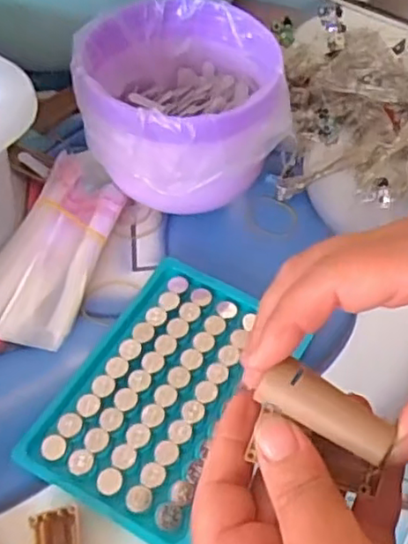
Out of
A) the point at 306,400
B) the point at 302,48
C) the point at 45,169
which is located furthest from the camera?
the point at 302,48

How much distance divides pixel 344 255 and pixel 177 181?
135 millimetres

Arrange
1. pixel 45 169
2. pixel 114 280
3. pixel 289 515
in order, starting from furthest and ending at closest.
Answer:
pixel 45 169 > pixel 114 280 > pixel 289 515

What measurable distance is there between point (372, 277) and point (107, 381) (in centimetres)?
16.0

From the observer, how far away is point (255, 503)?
225mm

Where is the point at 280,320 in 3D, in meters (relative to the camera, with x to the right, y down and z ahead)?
(0.027, 0.017, 0.217)

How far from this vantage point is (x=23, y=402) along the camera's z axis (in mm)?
325

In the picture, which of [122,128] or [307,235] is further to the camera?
[307,235]

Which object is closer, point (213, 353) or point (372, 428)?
point (372, 428)

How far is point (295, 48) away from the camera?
450mm

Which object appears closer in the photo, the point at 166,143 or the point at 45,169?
the point at 166,143

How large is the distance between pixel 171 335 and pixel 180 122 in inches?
4.26

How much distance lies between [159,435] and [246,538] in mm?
104

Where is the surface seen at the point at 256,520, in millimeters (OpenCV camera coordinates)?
(19, 86, 220)

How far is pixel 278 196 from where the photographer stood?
39.6 cm

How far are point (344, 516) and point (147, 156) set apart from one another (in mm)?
202

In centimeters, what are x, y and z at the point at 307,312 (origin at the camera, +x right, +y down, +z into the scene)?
(3.5, 1.4, 21.4)

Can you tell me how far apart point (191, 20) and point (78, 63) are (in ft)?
0.278

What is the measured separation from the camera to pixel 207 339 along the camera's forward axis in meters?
0.331

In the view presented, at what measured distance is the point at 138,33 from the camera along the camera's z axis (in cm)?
37.6

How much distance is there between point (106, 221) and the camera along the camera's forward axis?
376 mm

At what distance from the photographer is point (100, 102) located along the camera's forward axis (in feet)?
1.049

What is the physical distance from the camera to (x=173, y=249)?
37.1cm
